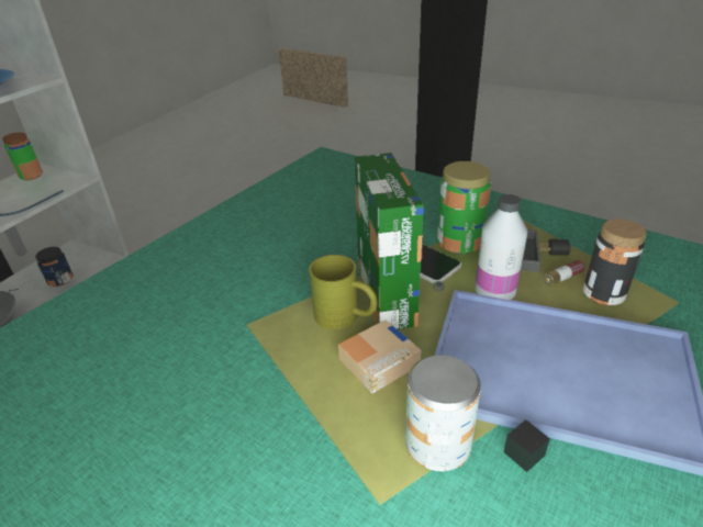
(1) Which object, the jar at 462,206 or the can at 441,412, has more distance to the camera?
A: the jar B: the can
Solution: A
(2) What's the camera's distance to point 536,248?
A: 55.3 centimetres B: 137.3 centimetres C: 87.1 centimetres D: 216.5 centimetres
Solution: C
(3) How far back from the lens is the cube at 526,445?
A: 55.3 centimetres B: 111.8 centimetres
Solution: A
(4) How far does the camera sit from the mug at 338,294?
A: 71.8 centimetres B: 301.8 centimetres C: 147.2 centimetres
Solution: A
